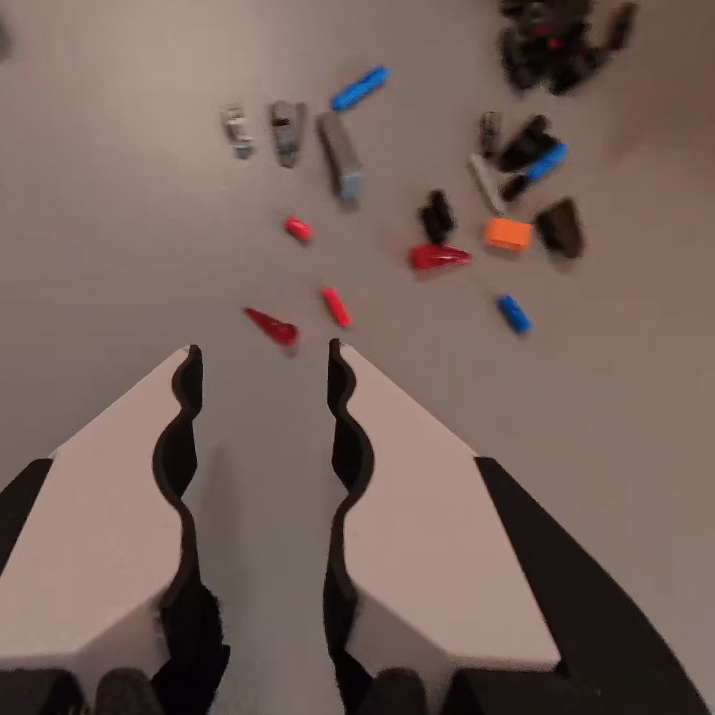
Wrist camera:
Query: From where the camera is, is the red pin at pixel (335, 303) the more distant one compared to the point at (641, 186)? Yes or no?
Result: No
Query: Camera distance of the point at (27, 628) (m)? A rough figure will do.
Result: The depth is 0.06 m.
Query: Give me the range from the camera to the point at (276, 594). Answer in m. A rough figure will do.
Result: 0.19 m from the camera.
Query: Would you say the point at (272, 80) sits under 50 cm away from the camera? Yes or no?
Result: Yes
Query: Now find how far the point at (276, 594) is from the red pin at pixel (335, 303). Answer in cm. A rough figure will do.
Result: The distance is about 11 cm.
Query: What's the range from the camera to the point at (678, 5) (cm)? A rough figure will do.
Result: Approximately 25 cm.
